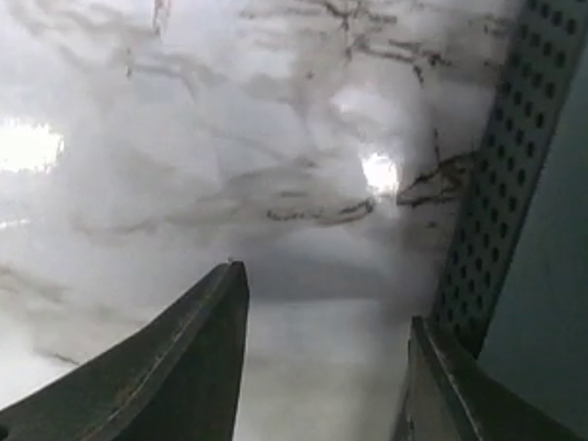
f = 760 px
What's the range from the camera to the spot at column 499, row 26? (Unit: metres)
0.139 metres.

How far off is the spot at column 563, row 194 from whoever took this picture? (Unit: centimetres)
11.9 centimetres.

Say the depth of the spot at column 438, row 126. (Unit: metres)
0.146 metres.

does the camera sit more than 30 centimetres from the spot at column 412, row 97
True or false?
False.

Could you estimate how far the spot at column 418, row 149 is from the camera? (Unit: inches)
5.8 inches.

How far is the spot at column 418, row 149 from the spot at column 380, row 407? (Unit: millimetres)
63 millimetres.

